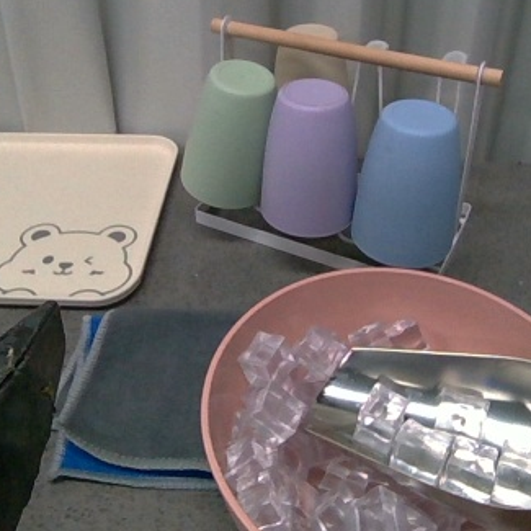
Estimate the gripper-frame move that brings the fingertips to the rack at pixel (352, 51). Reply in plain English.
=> You'd move 0.062 m right, 0.109 m down and 0.430 m forward.
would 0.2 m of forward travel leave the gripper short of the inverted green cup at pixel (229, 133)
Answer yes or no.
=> Yes
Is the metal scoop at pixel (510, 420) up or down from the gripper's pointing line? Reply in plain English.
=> The gripper should go down.
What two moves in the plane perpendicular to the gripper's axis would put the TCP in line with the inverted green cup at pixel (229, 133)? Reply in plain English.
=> It's 0.036 m left and 0.157 m down.
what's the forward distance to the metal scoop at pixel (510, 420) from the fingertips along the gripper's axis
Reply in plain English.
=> That'd be 0.136 m.
